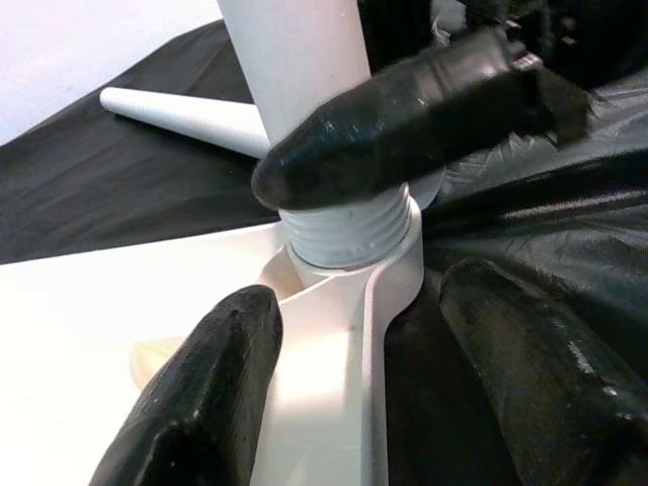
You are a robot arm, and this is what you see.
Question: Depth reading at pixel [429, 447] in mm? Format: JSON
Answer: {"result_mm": 125}

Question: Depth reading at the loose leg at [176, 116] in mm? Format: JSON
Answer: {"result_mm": 291}

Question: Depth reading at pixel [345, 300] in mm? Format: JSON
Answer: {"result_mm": 143}

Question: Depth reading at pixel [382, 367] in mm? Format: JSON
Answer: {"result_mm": 132}

